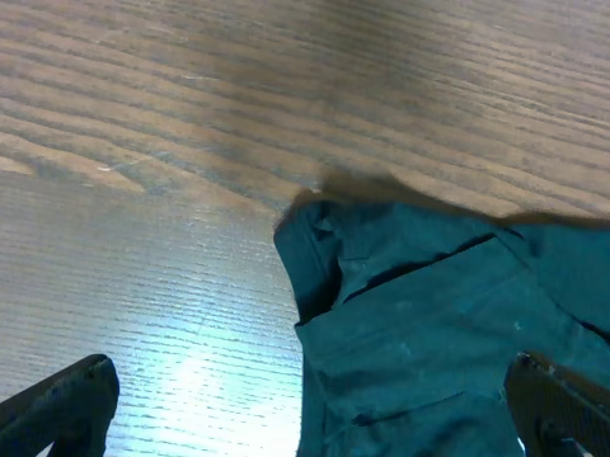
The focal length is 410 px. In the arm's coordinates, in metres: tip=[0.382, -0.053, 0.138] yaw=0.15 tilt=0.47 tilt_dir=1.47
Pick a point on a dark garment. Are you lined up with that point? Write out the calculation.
Dark garment: at (435, 291)
Where the gripper would land: (278, 286)
Offset right in the image ≈ 0.085 m
Offset up in the image ≈ 0.000 m
Image right, in the arm's axes = (cos(yaw), sin(yaw)) = (cos(0.15), sin(0.15)) = (0.989, 0.149)
Image up, in the arm's axes = (-sin(yaw), cos(yaw)) = (-0.149, 0.989)
Move = offset right * image right + offset up * image up = 0.085 * (0.989, 0.149) + 0.000 * (-0.149, 0.989) = (0.084, 0.013) m
Target = tip + move = (0.382, -0.053) + (0.084, 0.013) = (0.466, -0.040) m
Length of the move = sqrt(0.084^2 + 0.013^2) = 0.085 m
Lined up (within 0.02 m)? 0.085 >= 0.02, so no
